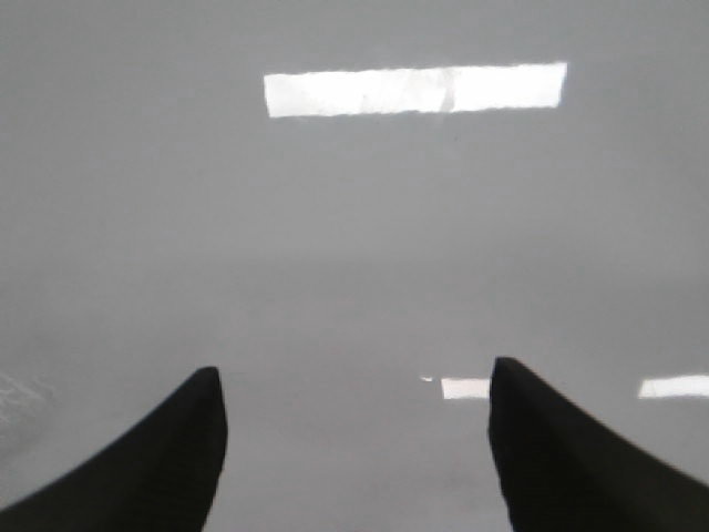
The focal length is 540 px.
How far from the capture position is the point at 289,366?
0.31 meters

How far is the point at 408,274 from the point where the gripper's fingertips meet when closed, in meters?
0.20

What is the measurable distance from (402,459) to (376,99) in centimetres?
20.8

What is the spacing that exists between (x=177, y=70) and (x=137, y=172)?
66 millimetres

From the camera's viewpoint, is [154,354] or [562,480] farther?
[154,354]

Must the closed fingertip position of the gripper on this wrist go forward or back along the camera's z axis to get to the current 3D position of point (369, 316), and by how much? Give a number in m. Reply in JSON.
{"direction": "forward", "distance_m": 0.194}

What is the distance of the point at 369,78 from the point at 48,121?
19.5cm

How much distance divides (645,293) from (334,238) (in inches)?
7.07

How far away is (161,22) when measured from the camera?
334mm

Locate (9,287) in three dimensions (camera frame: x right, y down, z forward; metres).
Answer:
(-0.203, 0.019, 0.318)

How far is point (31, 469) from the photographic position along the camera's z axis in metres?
0.30

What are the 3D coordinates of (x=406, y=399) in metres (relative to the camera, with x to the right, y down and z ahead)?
(0.026, 0.081, 0.305)

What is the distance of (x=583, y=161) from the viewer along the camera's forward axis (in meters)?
0.32

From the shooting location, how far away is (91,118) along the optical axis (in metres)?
0.33

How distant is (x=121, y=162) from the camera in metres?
0.33

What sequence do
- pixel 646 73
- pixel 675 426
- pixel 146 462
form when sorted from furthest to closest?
pixel 646 73 > pixel 675 426 > pixel 146 462

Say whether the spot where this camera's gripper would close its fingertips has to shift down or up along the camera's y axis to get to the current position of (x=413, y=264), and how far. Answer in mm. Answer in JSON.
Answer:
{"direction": "up", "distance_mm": 26}

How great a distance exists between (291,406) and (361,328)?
5.8 centimetres

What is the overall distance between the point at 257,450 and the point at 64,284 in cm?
14.7

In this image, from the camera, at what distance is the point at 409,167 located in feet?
1.05

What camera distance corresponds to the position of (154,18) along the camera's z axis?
0.33 metres

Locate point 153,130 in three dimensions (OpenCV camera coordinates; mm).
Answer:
(-123, -74, 327)

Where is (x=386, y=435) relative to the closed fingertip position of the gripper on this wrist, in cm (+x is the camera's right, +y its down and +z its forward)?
(1.4, 6.9, 18.6)

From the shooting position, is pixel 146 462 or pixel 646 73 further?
pixel 646 73

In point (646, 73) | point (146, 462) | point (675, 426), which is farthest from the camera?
point (646, 73)

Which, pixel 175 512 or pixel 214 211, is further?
pixel 214 211

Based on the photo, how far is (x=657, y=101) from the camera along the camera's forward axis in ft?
1.06
